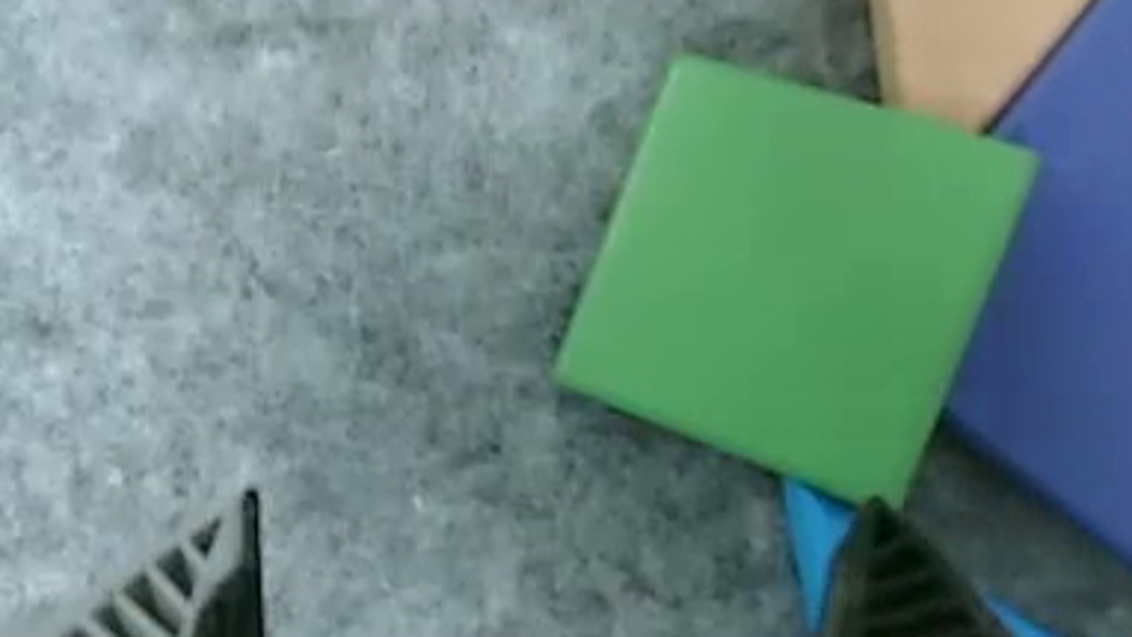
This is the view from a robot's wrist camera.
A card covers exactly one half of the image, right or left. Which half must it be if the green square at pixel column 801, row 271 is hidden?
right
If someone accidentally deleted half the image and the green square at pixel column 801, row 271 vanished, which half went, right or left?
right
